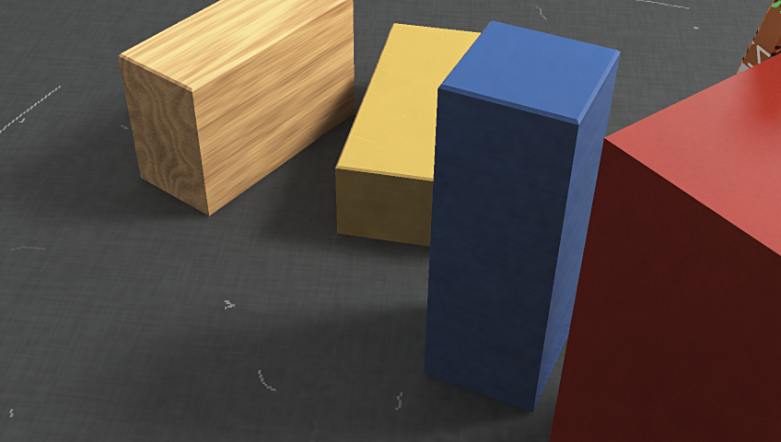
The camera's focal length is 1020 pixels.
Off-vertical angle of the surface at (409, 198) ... 0°
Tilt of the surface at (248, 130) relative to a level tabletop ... 90°
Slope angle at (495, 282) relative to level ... 90°
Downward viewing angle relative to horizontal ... 41°
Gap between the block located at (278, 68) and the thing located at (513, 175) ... 9.5 centimetres
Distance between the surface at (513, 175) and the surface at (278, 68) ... 13.8 centimetres
